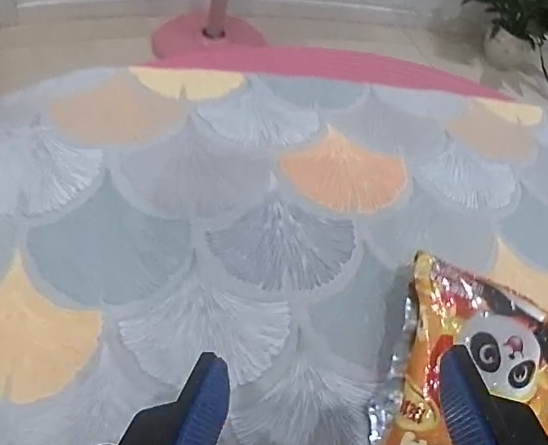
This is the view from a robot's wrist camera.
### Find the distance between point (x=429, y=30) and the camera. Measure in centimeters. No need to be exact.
~190 cm

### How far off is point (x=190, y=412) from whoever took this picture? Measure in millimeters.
~94 mm

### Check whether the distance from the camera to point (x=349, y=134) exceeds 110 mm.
yes

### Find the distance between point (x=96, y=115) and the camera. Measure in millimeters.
~206 mm

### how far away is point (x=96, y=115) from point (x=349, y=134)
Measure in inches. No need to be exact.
~5 in

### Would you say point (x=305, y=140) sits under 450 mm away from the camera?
yes

